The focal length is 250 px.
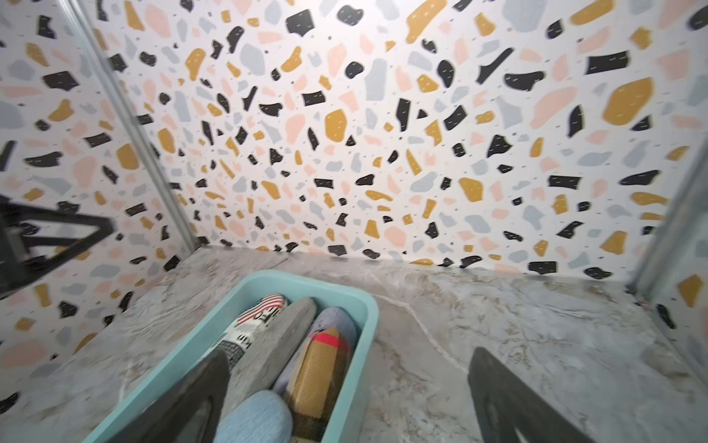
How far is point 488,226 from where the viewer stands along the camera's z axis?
559mm

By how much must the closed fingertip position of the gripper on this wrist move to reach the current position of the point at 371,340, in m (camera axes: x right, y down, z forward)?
(0.026, 0.076, 0.186)

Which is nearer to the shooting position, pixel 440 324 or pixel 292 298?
pixel 292 298

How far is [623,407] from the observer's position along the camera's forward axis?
341 mm

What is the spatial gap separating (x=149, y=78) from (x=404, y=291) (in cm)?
78.5

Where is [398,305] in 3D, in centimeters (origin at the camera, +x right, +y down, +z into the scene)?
(10.6, 17.0, 53.4)

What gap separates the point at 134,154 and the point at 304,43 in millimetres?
576

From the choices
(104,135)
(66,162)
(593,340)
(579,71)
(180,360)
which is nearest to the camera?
(180,360)

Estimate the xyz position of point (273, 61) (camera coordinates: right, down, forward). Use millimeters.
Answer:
(-159, -312, 520)

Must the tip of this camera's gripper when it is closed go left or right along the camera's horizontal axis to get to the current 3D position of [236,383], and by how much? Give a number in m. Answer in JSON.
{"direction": "left", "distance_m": 0.119}

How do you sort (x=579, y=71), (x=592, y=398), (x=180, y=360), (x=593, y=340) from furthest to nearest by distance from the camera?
1. (x=593, y=340)
2. (x=579, y=71)
3. (x=592, y=398)
4. (x=180, y=360)

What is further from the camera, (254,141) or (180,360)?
(254,141)

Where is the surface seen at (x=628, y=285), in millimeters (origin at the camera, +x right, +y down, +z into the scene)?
(586, 127, 519)

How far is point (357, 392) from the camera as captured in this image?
24.6cm

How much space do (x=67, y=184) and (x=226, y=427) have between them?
0.705 meters

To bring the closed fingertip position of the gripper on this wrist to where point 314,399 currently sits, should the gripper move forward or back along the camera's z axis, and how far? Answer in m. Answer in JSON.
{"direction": "forward", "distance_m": 0.142}

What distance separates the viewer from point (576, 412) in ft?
1.128

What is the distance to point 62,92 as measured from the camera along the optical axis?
1.842ft

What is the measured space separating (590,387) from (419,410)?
25.3 centimetres

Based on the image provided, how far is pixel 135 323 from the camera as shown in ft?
1.925

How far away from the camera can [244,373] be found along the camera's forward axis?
26.7 centimetres

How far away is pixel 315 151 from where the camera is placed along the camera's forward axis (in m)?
0.592

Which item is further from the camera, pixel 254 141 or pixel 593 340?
pixel 254 141

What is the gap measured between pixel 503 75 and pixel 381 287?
0.452m

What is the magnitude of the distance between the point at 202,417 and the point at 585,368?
0.541m

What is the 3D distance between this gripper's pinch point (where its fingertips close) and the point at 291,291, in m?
0.312

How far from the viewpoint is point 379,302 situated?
0.546 meters
